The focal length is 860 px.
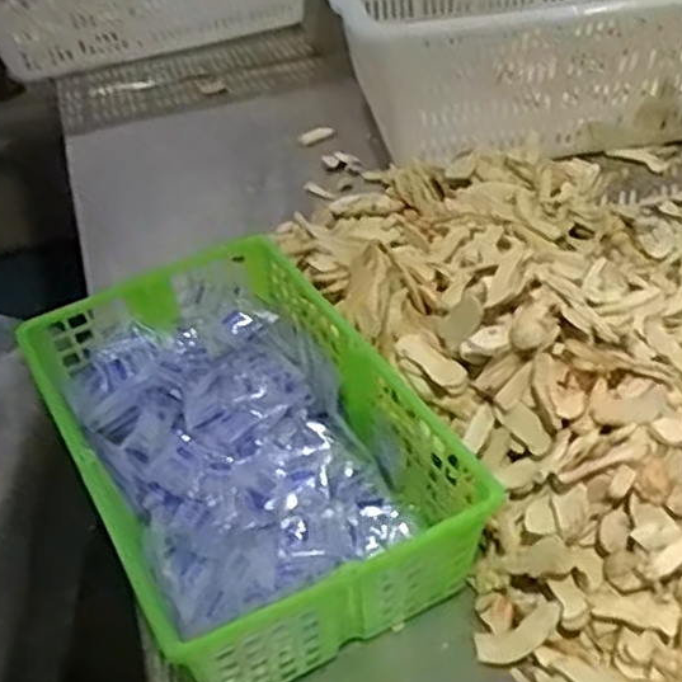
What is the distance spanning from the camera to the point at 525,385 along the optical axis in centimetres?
57.4

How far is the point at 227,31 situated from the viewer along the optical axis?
1.40m

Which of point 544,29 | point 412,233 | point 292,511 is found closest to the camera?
point 292,511

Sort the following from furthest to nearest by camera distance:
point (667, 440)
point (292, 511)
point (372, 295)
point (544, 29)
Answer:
point (544, 29) > point (372, 295) > point (292, 511) > point (667, 440)

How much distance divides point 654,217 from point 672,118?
0.16 m

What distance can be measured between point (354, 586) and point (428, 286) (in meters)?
0.27

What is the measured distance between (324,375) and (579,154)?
0.50m

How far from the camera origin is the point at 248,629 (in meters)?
0.47

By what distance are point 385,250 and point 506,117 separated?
314 millimetres

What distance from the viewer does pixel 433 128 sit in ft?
3.21

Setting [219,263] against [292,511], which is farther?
[219,263]

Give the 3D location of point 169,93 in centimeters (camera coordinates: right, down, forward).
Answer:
(-24.6, -35.6, 126.5)

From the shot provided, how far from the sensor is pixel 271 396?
2.228 ft

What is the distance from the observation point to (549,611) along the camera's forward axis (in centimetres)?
52.9

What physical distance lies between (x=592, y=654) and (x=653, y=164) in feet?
2.15

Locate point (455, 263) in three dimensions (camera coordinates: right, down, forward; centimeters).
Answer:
(9.5, -6.4, 71.4)

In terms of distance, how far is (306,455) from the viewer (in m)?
0.65

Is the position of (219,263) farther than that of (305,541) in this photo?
Yes

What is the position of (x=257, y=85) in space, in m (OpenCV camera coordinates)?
(-0.119, -0.365, 1.253)

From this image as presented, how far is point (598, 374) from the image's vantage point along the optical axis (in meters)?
0.57

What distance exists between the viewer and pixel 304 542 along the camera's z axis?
59.0 centimetres

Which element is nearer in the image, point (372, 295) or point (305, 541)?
point (305, 541)

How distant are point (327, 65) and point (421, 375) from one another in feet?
2.57
